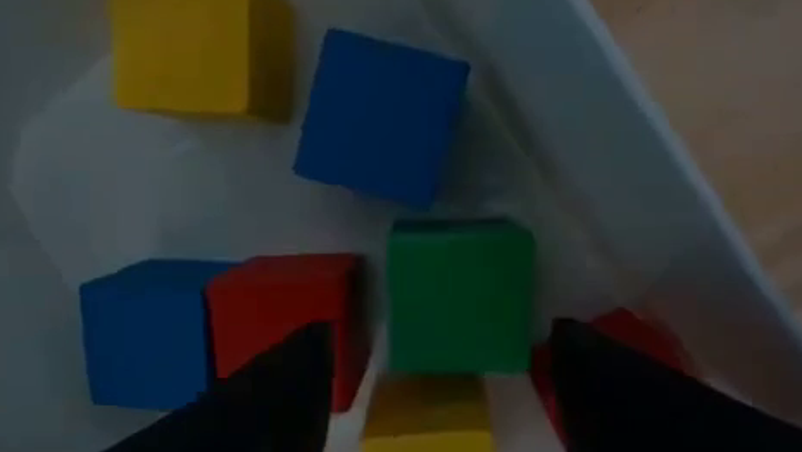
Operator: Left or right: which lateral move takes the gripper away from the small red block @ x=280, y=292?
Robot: Right.
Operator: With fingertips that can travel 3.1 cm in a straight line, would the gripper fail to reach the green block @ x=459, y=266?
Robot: No.
